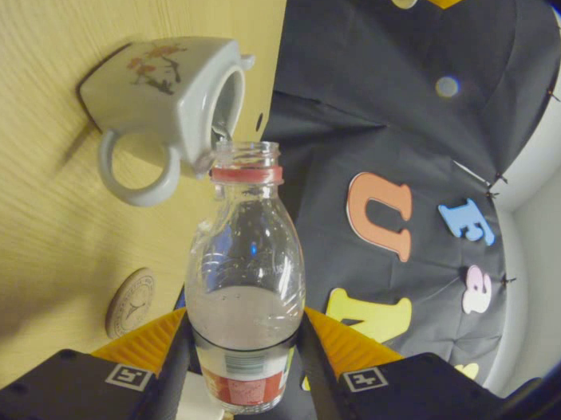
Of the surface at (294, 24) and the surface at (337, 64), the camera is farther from the surface at (337, 64).
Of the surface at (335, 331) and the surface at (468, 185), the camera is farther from the surface at (468, 185).
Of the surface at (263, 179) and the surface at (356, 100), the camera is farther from the surface at (356, 100).
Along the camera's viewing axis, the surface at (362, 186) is 952 mm out.
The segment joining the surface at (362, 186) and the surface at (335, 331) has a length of 908 mm.
